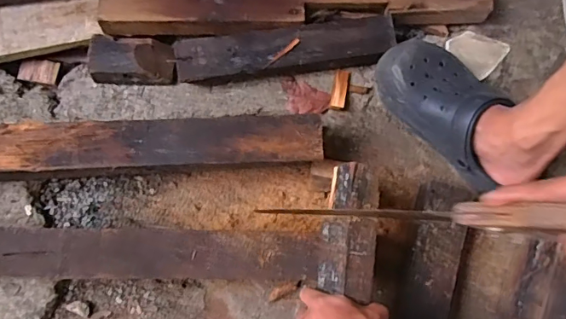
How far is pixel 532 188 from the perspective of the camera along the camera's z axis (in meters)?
0.367

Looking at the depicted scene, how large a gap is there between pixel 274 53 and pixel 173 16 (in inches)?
5.82

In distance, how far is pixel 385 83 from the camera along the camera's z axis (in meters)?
0.672

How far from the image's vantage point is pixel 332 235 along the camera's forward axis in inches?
21.89

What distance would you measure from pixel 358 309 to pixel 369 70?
1.236 ft

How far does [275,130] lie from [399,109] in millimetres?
189

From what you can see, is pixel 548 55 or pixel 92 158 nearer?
pixel 92 158

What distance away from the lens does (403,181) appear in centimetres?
70.4

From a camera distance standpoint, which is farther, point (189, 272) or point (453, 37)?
point (453, 37)

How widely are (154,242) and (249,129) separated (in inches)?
7.05

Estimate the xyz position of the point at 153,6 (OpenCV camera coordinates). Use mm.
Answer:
(-181, -213, 683)

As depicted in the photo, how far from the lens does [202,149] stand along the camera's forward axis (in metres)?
0.611

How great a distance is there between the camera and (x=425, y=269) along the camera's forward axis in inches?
24.87

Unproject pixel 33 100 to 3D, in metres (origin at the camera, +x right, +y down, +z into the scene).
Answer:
(-0.362, -0.086, 0.714)

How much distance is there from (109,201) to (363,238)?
1.234ft

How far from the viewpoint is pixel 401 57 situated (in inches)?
25.85

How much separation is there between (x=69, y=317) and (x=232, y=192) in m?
0.278

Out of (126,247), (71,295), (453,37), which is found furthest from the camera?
(453,37)

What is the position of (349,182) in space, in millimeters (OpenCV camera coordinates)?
(74, 25, 548)

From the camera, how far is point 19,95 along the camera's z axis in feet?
2.347

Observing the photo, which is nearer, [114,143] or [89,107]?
[114,143]

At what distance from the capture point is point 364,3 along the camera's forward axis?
2.307ft

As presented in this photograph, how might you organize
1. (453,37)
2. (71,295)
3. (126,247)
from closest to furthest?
1. (126,247)
2. (71,295)
3. (453,37)
